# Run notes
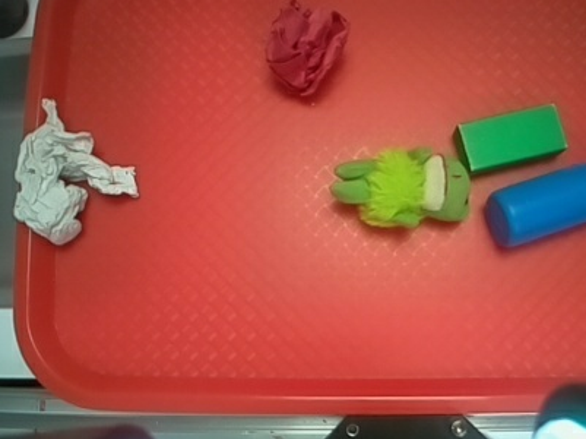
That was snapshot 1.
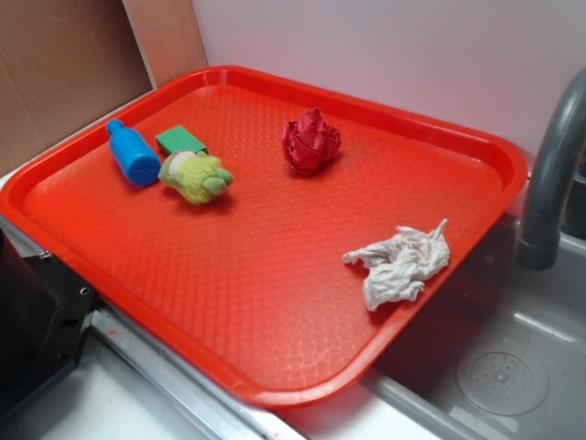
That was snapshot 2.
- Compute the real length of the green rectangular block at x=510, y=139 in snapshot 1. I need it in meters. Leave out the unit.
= 0.064
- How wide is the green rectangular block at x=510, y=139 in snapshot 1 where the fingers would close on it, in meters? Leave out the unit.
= 0.030
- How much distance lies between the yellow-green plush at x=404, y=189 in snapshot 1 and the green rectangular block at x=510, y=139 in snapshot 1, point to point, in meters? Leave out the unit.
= 0.073
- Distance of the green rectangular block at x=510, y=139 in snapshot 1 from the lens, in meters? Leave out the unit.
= 0.273
